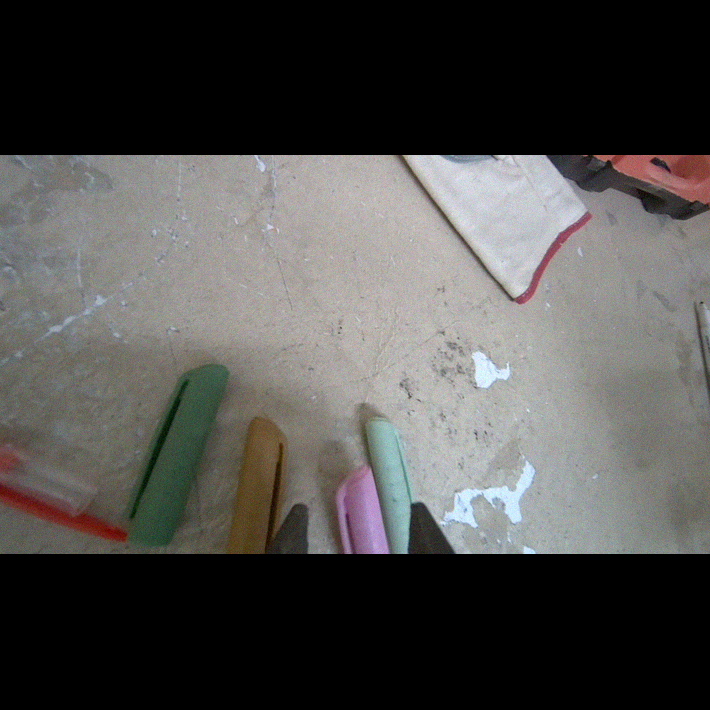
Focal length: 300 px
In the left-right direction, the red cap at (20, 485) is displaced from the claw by 0.102 m to the left.
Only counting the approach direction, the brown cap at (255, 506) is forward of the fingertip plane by 0.011 m.
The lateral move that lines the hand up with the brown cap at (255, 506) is 0.037 m to the left.
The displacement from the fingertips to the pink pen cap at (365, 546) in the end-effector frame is 0.003 m to the right, 0.031 m down and 0.012 m forward.
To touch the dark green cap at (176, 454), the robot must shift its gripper 0.062 m to the left, 0.012 m up and 0.015 m forward.
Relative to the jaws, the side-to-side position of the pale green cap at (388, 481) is 0.013 m to the right.
